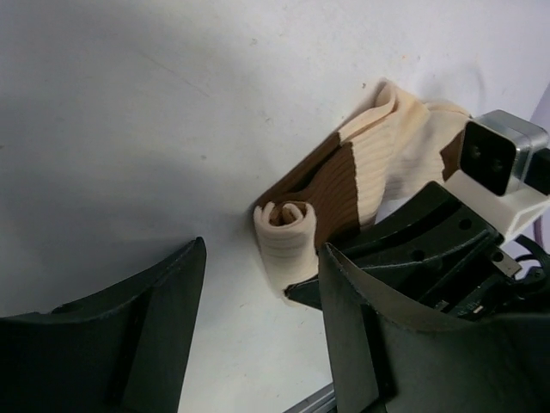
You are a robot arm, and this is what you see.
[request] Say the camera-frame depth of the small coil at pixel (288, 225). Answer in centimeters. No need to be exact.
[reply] 16 cm
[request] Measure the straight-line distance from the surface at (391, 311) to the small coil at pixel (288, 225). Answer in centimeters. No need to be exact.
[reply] 9 cm
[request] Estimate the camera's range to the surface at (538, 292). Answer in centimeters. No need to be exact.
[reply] 23 cm
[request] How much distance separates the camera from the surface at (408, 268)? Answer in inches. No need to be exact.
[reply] 8 in
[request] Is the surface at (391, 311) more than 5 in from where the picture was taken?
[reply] Nope
